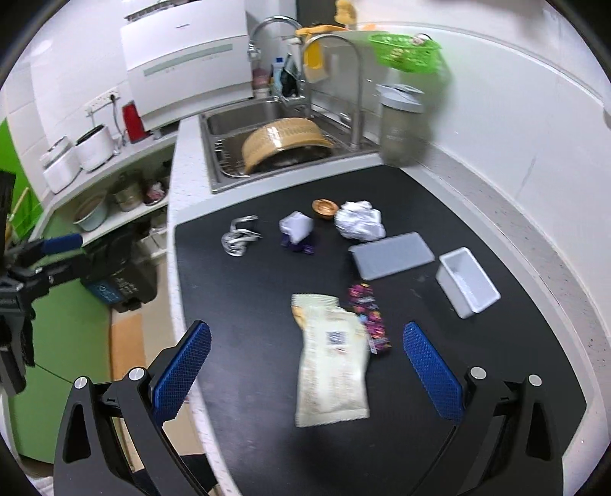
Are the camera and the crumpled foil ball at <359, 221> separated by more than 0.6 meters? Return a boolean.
False

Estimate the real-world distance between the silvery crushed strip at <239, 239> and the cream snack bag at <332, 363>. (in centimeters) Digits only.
20.2

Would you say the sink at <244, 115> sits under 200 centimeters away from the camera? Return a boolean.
True

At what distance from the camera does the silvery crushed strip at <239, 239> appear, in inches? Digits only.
12.1

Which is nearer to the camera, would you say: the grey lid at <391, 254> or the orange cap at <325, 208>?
grey lid

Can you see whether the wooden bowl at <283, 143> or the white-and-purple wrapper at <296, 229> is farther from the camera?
wooden bowl

